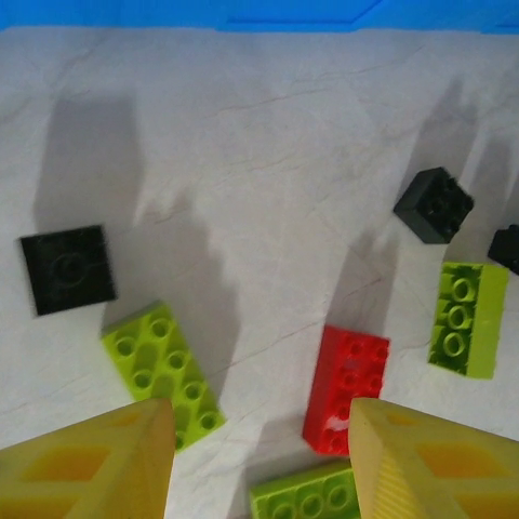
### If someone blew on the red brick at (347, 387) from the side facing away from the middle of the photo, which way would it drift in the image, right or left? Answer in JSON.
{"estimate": "left"}

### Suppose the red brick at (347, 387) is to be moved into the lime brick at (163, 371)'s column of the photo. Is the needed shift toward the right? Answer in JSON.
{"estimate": "no"}

